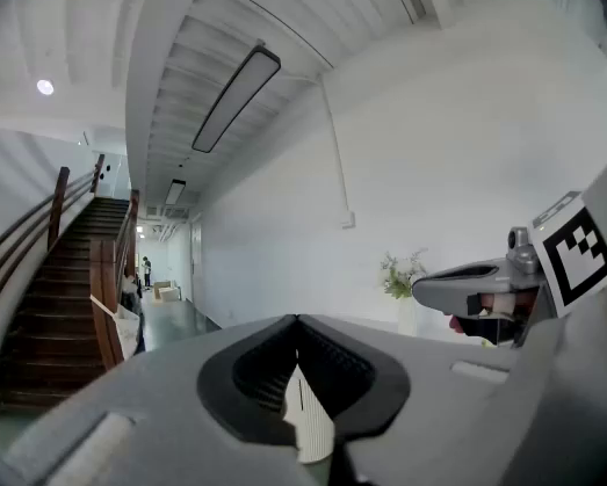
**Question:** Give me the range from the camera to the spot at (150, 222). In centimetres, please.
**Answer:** About 340.6 cm.

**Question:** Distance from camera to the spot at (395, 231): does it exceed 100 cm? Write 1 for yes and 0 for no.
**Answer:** 0

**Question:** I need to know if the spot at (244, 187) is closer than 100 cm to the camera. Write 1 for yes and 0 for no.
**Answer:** 0

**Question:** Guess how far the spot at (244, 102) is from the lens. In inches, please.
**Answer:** About 38.3 in.

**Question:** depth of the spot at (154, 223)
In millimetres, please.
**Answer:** About 3482 mm.

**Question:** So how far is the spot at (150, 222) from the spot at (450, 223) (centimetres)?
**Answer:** About 521.5 cm.

